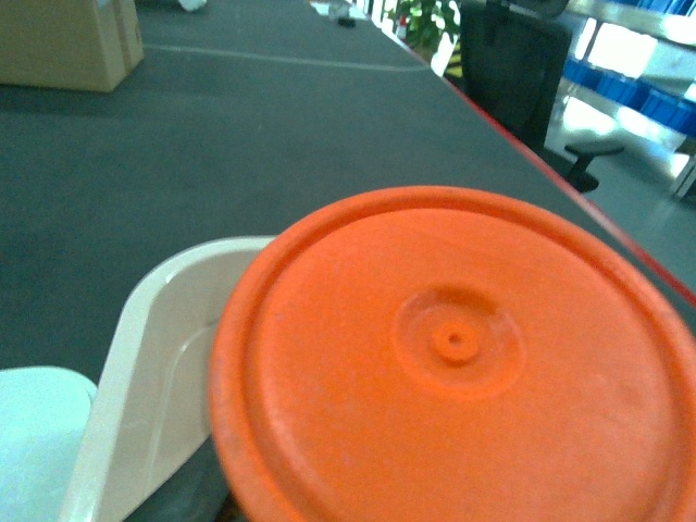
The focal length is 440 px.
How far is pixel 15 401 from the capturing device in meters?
0.306

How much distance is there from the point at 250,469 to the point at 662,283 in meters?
0.667

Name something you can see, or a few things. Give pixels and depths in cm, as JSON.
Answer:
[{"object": "capacitor", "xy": [458, 359], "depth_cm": 7.7}]

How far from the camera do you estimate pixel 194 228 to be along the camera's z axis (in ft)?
1.702

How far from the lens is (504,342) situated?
7.8cm

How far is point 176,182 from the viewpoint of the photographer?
59.6 cm

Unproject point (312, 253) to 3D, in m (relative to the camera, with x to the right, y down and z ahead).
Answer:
(-0.007, -0.003, 0.072)

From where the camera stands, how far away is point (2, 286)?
0.407 metres

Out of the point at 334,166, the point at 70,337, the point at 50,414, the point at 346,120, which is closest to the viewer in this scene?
the point at 50,414

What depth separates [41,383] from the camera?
0.319 metres

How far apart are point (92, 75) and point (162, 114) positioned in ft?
0.503

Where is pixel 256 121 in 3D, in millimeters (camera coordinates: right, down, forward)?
(-186, -275, 799)

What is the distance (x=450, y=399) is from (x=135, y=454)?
0.505 feet

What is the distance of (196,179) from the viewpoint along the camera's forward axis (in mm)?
607

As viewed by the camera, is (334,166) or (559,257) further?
(334,166)

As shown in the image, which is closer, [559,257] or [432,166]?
[559,257]

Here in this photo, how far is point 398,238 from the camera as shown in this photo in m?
0.075

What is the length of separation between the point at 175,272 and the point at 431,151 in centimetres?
66.7
